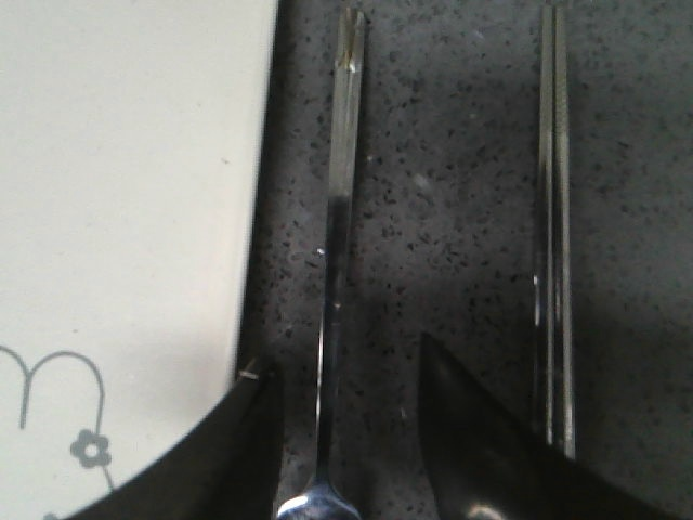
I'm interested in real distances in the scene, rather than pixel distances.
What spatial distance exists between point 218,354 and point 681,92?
16.2cm

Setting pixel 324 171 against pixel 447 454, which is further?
pixel 324 171

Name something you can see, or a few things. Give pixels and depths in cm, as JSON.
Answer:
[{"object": "slim metal utensil handle", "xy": [339, 217], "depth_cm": 16.0}]

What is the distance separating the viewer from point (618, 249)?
163 millimetres

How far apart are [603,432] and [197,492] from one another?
0.447 ft

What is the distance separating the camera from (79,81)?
163 mm

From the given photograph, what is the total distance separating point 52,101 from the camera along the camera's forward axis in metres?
0.163

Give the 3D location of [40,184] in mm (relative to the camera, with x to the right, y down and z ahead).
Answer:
(-91, -19, 162)

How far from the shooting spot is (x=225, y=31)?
0.536ft

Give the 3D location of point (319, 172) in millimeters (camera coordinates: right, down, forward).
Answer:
(-7, -23, 163)

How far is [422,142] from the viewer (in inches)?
6.47

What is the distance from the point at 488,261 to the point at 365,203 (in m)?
0.042

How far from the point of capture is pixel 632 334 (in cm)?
16.2

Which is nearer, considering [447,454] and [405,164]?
[447,454]

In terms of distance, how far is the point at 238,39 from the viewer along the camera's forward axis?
0.163m

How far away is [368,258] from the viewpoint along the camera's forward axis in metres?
0.163

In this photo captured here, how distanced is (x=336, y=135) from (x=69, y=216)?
0.084 metres
